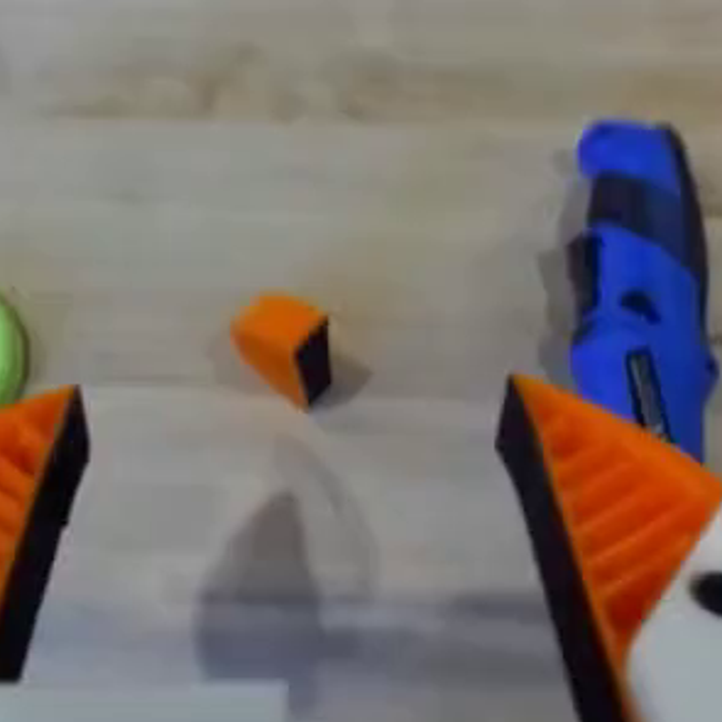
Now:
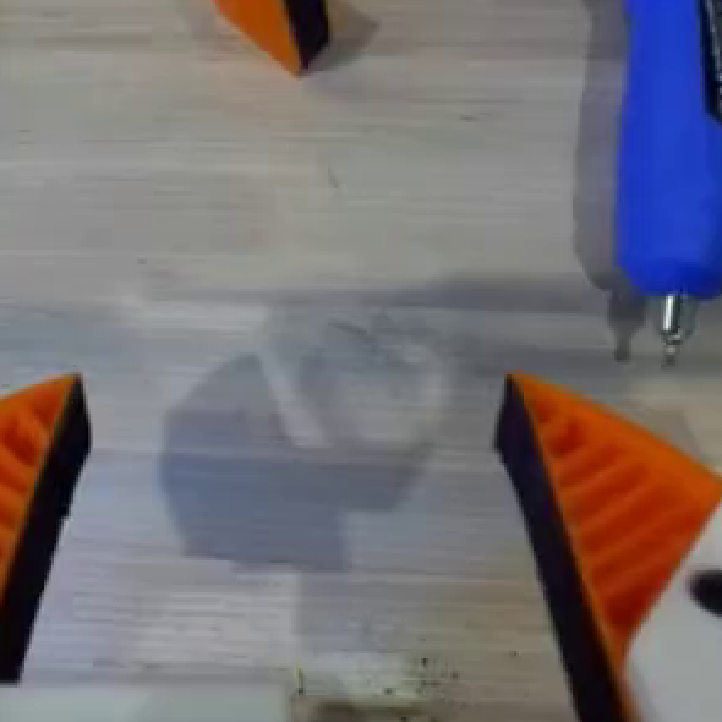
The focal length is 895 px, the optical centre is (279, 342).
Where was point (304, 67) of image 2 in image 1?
[309, 403]
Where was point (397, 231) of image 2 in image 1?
[389, 548]
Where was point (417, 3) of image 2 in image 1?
[403, 360]
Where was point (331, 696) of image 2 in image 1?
out of view
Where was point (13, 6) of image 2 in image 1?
[73, 350]
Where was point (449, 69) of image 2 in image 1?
[430, 413]
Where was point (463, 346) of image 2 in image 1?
[450, 657]
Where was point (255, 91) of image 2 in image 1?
[269, 425]
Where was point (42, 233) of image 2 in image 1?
[77, 540]
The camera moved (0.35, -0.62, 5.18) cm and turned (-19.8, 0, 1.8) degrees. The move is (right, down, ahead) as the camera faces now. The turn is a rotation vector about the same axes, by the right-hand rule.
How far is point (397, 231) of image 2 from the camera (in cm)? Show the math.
Match in image 1: (389, 548)
Lens distortion: small
Without the rotation = (389, 548) rotated by (19.8, 0, -1.8) degrees = (388, 231)
Parallax in x = 388 - 397 = -9 px, too small to triangulate
Depth: about 32.1 cm
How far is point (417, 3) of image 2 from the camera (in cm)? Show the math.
Match in image 1: (403, 360)
Lens distortion: small
Without the rotation = (403, 360) rotated by (19.8, 0, -1.8) degrees = (405, 36)
Parallax in y = 36 - 3 = 33 px
Pixels from centre = 36 - 342 = -306 px
Depth = (focal length * move down - pixels from centre * move ahead) / parallax = (895 * (-0.62) - (-306) * 5.18) / 33 = (-554.9 - (-1585.08)) / 33 = 1030.18 / 33 = 31.2 cm
